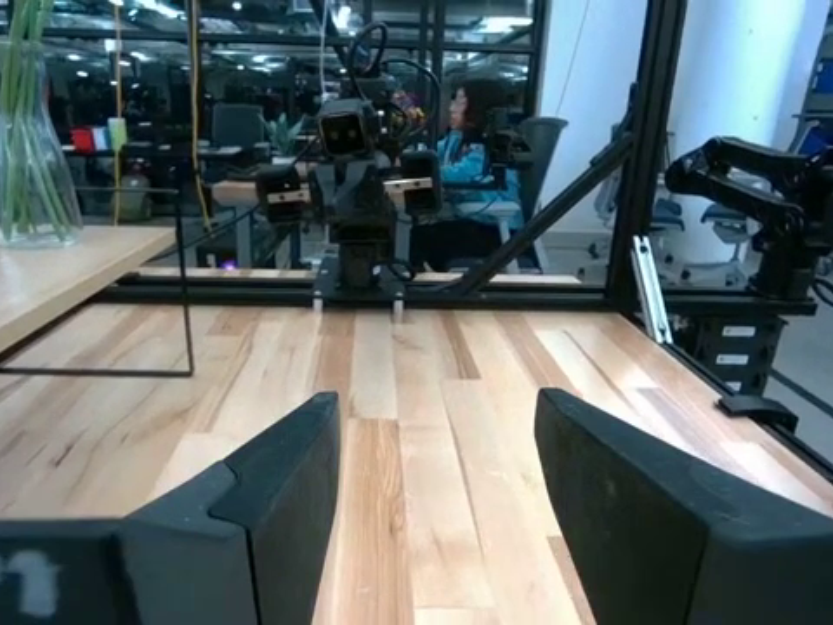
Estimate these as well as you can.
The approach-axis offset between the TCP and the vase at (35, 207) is 33 centimeters.
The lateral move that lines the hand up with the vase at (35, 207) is 28 centimeters left.
